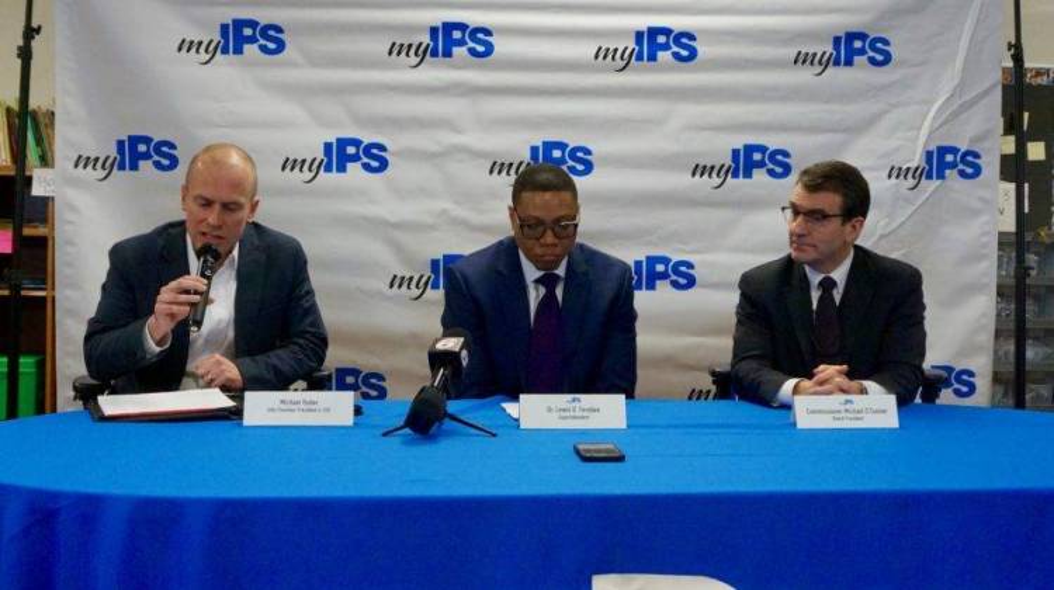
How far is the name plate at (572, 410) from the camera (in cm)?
202.0
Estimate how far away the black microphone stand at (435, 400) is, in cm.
196.4
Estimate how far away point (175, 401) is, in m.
2.139
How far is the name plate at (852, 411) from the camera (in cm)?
207.6
